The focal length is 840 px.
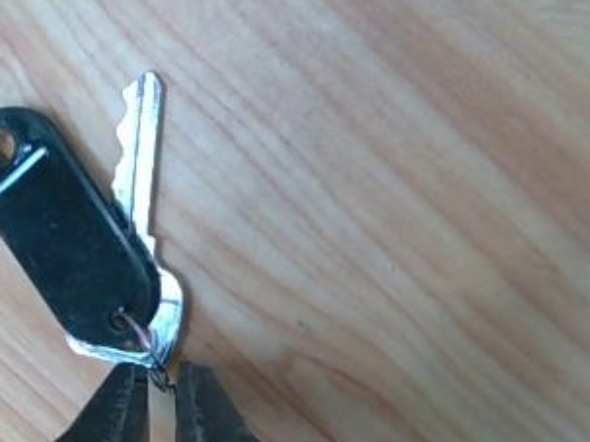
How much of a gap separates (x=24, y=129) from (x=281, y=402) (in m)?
0.07

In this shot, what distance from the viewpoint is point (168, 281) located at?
0.486ft

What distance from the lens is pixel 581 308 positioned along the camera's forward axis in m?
0.13

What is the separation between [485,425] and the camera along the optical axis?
0.458 ft

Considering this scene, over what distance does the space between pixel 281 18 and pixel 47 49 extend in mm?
43

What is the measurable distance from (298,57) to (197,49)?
17 mm

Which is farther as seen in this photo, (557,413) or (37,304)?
(37,304)

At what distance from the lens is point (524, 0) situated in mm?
130

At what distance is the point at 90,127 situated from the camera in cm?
14.9

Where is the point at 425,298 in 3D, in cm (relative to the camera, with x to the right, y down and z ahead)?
(2.0, 1.3, 13.9)

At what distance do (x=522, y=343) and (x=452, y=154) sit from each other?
0.03 metres

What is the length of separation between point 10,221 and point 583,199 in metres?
0.10

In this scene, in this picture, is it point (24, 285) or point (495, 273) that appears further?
point (24, 285)

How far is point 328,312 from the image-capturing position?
143mm

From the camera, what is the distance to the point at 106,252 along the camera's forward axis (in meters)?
0.15

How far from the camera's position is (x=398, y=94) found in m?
0.14

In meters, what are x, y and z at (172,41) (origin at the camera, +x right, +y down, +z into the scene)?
(-0.021, -0.030, 0.143)

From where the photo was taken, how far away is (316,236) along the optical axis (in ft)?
0.47

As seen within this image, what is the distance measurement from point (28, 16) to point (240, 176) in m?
0.05

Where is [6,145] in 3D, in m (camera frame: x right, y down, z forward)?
(-0.054, -0.014, 0.152)

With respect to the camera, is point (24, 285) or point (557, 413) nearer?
point (557, 413)
